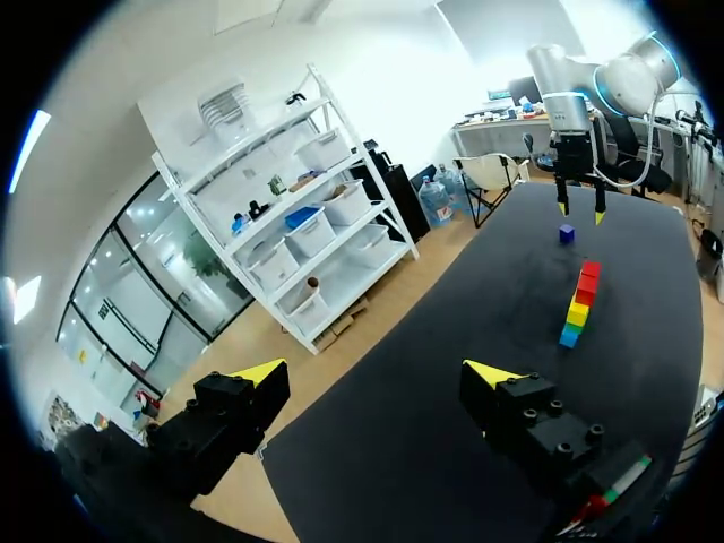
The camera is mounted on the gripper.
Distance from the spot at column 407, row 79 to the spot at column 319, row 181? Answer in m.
Around 1.761m, point to point.
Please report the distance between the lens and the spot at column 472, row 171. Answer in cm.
The spot at column 472, row 171 sits about 150.7cm away.
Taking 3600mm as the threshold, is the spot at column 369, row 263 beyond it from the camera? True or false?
False
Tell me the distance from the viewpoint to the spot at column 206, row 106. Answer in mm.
Close to 852mm.
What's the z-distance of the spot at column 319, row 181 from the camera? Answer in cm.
The depth is 135.7cm.
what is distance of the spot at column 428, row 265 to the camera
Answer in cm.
Roughly 180.8cm from the viewpoint.
